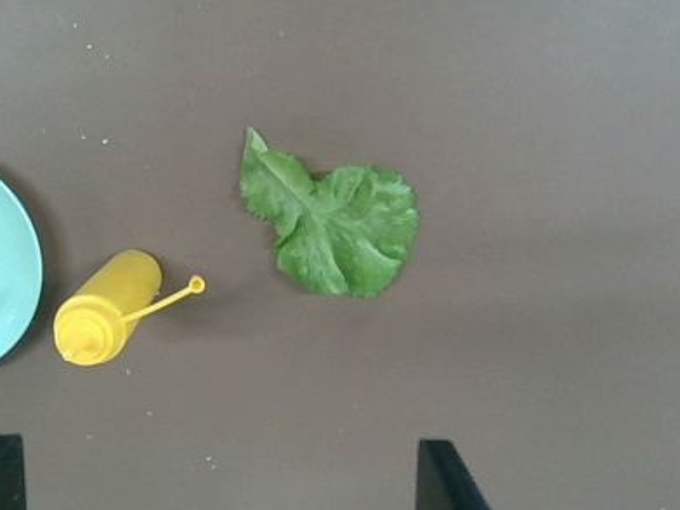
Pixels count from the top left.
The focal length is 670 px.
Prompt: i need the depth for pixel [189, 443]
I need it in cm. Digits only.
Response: 60.1

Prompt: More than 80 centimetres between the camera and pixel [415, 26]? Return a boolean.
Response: false

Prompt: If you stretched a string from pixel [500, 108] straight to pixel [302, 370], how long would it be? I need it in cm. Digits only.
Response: 27.8

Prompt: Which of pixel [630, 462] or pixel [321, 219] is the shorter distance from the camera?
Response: pixel [321, 219]

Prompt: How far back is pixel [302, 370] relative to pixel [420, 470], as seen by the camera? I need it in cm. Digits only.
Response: 44.5

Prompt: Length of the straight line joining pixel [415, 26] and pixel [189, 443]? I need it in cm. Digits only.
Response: 40.7

